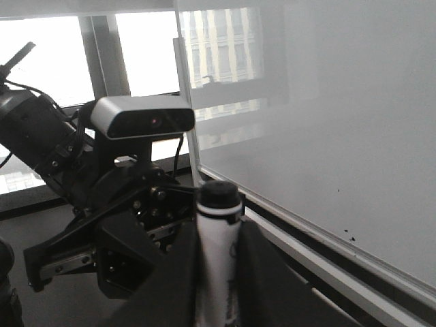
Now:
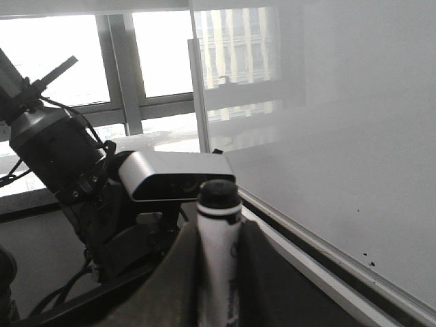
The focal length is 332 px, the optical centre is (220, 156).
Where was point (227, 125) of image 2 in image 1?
[213, 123]
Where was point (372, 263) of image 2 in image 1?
[353, 239]
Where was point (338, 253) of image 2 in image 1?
[321, 233]
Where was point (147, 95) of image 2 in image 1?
[132, 95]
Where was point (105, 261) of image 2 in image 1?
moved
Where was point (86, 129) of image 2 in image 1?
moved
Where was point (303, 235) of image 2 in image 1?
[289, 219]
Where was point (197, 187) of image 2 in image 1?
moved
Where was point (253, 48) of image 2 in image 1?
[237, 48]
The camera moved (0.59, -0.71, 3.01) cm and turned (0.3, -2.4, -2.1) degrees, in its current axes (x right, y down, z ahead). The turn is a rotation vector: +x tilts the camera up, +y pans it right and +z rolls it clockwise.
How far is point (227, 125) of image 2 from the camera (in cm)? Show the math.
Match in image 1: (213, 123)
Lens distortion: small
With the camera's turn undone = (213, 123) rotated by (-0.3, 2.4, 2.1) degrees = (228, 125)
Parallax in x = 228 - 227 = 1 px, too small to triangulate
Depth ≈ 65.2 cm
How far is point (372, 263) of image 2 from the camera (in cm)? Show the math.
Match in image 1: (353, 239)
Lens distortion: small
With the camera's turn undone = (353, 239) rotated by (-0.3, 2.4, 2.1) degrees = (366, 248)
Parallax in y = 248 - 263 = -15 px
Pixels from centre = 248 - 156 = 92 px
Depth = (focal length × move down - pixels from centre × move ahead) / parallax = (332 × (-0.71) - 92 × 3.01) / (-15) = (-235.72 - 276.92) / (-15) = -512.64 / (-15) = 34.2 cm
